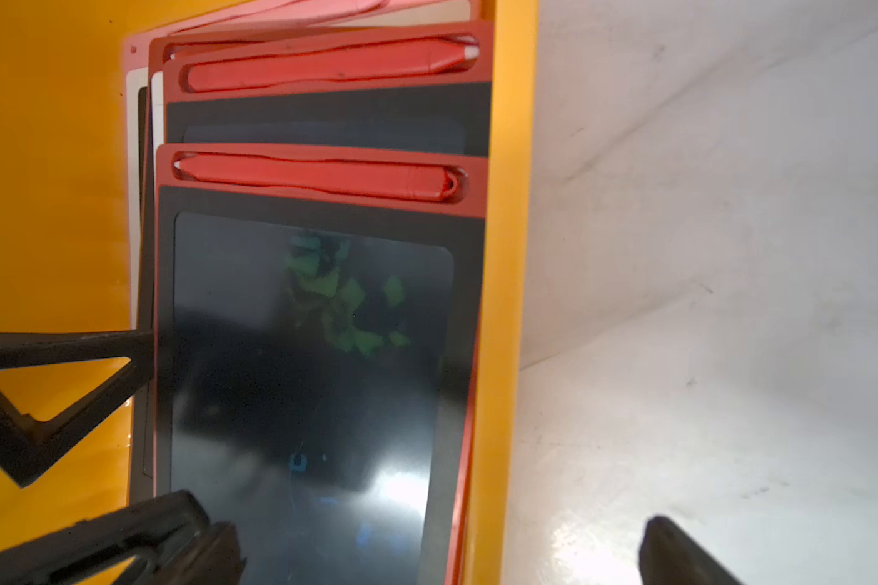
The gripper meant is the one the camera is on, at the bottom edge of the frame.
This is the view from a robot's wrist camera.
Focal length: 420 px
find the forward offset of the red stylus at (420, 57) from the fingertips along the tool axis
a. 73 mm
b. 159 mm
a
